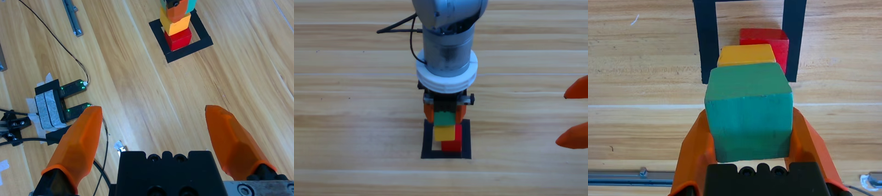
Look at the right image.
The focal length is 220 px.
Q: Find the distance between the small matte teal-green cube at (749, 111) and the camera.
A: Roughly 10.5 cm from the viewpoint.
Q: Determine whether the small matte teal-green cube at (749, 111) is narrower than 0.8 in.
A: No
